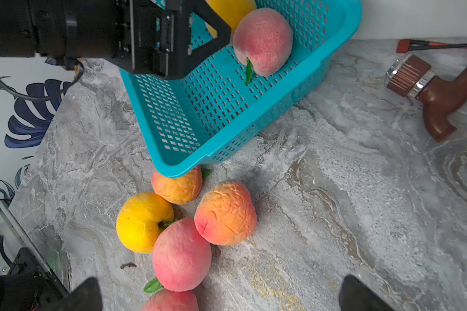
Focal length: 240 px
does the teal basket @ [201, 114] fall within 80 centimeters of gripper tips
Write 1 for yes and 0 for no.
1

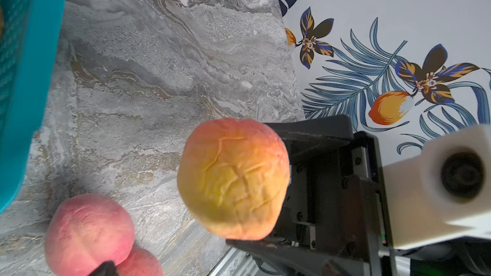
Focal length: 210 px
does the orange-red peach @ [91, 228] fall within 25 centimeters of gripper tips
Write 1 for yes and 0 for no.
1

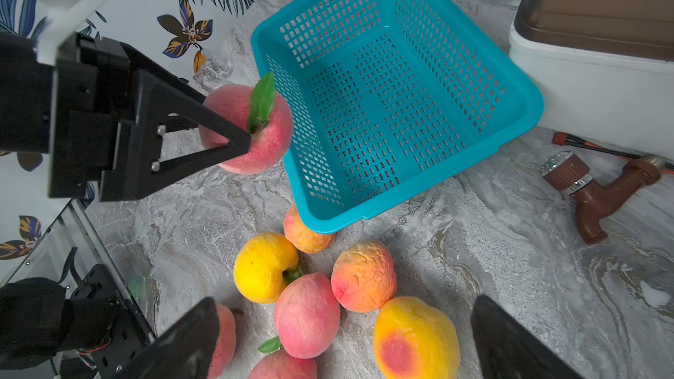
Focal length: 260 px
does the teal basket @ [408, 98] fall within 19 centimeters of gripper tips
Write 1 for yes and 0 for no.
0

